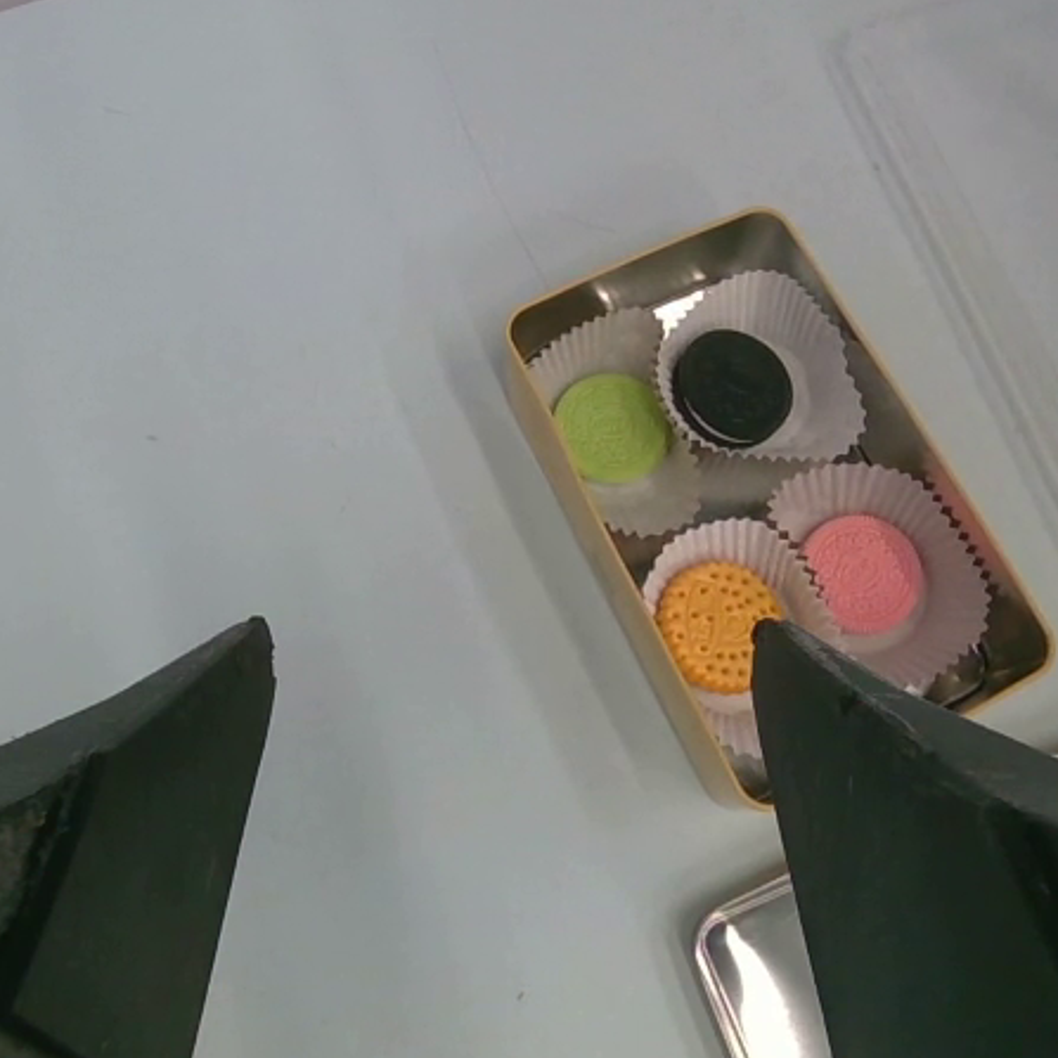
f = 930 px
Do you think the black cookie seen at (737, 379) is too wide for the gripper fingers if they open to 100 millimetres? Yes or no? -> No.
If you use the tan box seen at (609, 552) as a reference, is the pink cookie seen at (862, 573) on the left or the right in the photo? -> Right.
The orange cookie seen at (718, 623) is the goal: which vertical direction on screen gets the green cookie seen at (609, 427) there? -> Down.
Relative position in the image: is the green cookie seen at (609, 427) right or left of the pink cookie seen at (862, 573)? -> Left.
